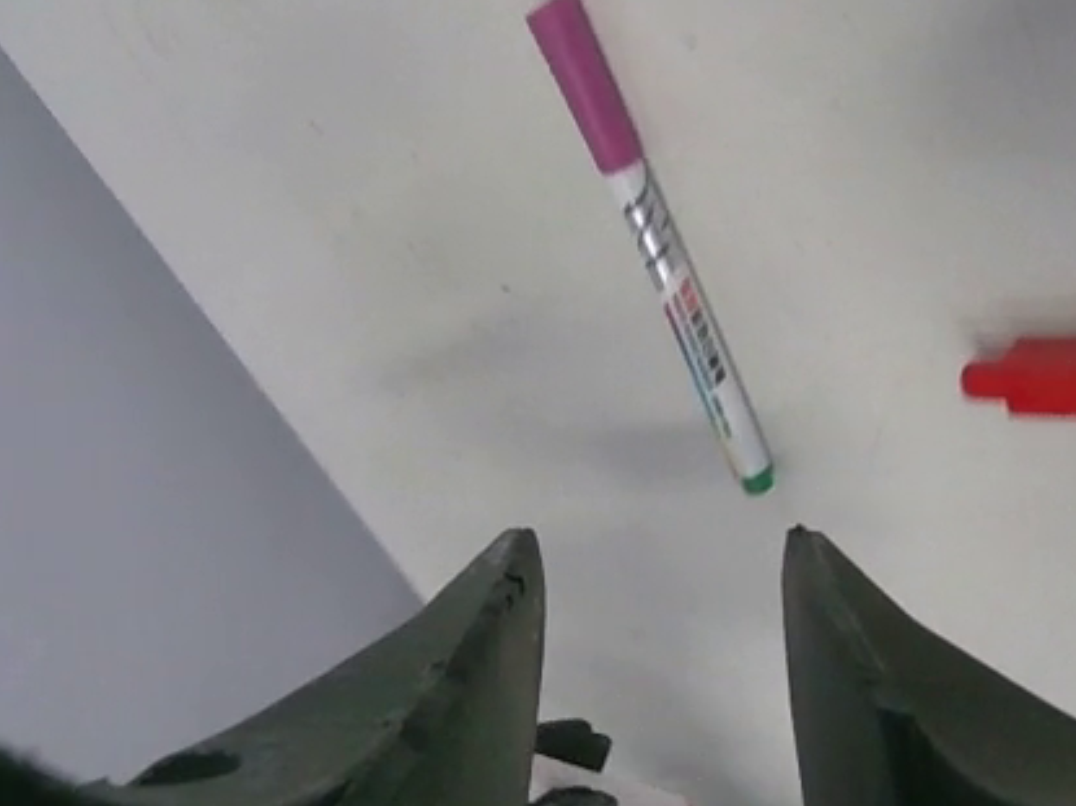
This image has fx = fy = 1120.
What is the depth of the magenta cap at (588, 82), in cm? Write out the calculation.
Physical size ≈ 4.1 cm
Edges: (548, 0), (629, 165)
Size in the image = √((629 - 548)² + (165 - 0)²) = 184 px
Distance = focal length · physical size / size in the image = 1120 · 4.1 / 184 = 25.0 cm
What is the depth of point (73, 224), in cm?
62.4
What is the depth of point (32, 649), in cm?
59.2
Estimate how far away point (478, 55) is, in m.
0.29
